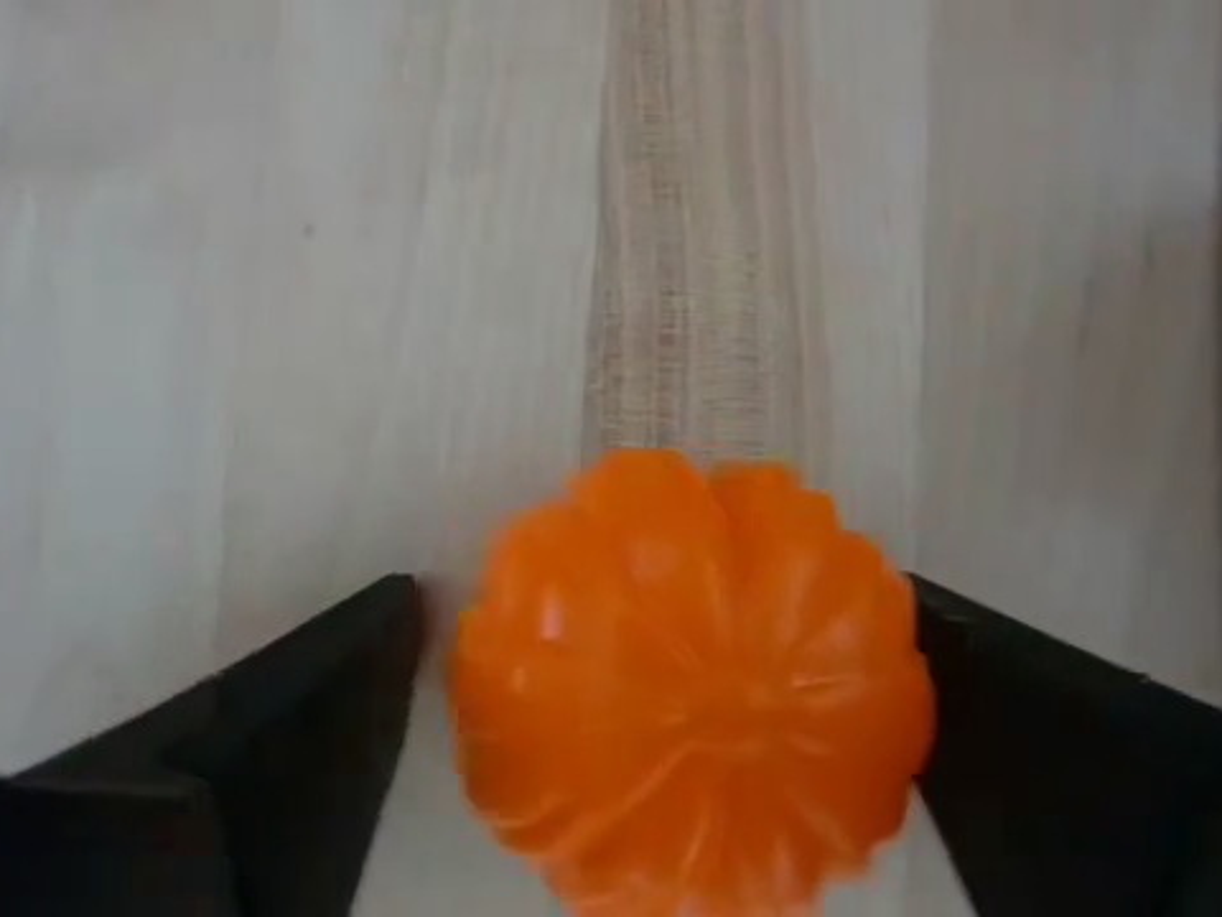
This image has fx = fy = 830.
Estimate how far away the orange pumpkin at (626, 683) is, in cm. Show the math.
True size: about 4.6 cm
Endpoints: (451, 683), (927, 683)
Size in pixels = 927 - 451 = 476 px
Depth = focal length * true size / size in pixels = 830 * 4.6 / 476 = 8.0 cm
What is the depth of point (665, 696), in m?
0.073
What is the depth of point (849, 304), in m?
0.113
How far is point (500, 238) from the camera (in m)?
0.111
